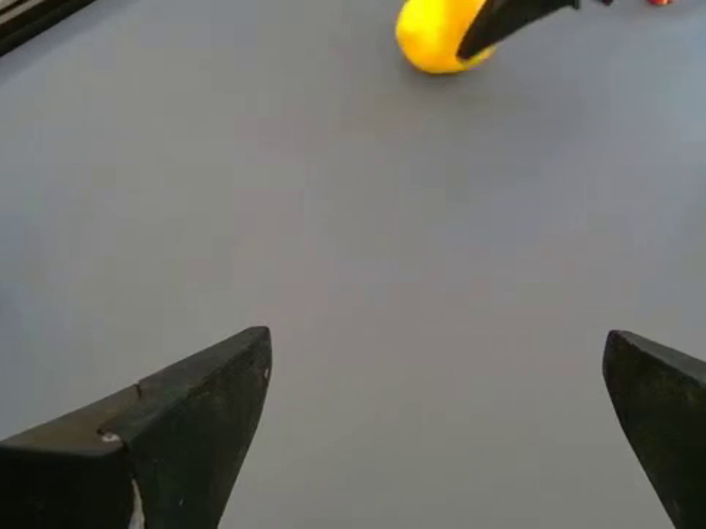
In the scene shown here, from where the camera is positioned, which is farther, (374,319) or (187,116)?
(187,116)

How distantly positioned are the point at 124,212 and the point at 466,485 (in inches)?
10.40

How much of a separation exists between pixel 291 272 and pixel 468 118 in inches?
7.44

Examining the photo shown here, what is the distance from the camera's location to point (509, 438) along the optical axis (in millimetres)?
264

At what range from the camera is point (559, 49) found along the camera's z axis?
16.40 inches

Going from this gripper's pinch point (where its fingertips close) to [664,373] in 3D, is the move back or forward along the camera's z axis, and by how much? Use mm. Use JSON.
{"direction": "back", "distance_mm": 31}

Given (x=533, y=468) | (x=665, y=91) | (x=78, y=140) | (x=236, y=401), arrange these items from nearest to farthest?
(x=236, y=401) < (x=533, y=468) < (x=78, y=140) < (x=665, y=91)

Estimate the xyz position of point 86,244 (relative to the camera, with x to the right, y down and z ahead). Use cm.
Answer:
(-16.3, -1.2, 29.9)

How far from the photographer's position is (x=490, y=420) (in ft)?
0.880

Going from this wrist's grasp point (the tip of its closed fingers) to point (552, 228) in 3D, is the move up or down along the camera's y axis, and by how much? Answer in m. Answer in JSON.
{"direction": "up", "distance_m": 0.046}

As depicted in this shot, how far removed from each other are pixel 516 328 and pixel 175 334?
8.09 inches

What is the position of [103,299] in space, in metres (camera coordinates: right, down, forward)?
(-0.145, 0.020, 0.284)

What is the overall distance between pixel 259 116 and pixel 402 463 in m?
0.256

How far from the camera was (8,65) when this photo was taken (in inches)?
14.11

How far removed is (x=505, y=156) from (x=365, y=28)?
0.167 m

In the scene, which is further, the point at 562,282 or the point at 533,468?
the point at 562,282

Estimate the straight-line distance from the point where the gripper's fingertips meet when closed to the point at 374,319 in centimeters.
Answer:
18.2

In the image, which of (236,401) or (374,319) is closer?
(236,401)

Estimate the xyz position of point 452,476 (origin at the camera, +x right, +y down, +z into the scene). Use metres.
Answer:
(0.054, 0.115, 0.254)

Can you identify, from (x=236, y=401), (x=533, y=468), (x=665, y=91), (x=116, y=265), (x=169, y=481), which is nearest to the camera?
(x=169, y=481)

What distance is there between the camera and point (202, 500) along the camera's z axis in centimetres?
7.9

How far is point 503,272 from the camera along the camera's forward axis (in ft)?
1.023

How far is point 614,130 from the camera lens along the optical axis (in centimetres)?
37.8

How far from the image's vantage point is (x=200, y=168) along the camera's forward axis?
331 mm

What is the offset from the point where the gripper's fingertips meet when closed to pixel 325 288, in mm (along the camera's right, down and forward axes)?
(-33, -5, 189)

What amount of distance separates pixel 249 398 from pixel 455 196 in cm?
26.9

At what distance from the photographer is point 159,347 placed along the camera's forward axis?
0.274 meters
